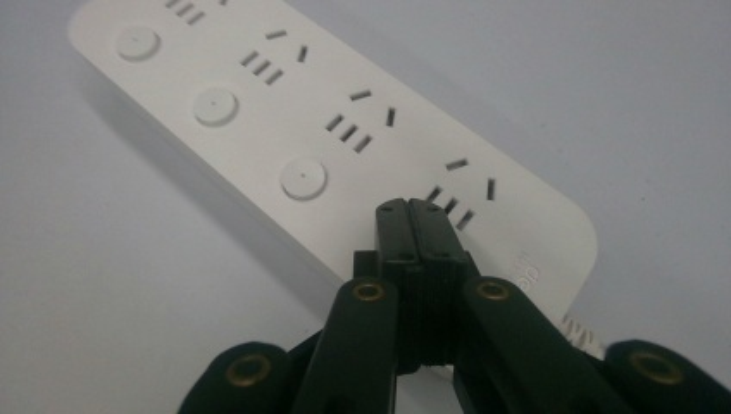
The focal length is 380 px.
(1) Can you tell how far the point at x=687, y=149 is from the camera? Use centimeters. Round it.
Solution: Around 16 cm.
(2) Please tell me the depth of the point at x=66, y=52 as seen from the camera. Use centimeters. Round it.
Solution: Around 17 cm.
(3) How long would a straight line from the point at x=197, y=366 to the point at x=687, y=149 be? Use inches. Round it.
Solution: Around 8 in.
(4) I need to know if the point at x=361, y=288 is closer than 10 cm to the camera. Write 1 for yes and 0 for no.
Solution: 1
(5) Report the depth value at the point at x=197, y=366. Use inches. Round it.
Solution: Around 5 in.
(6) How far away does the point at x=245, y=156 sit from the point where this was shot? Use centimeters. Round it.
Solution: Around 12 cm.
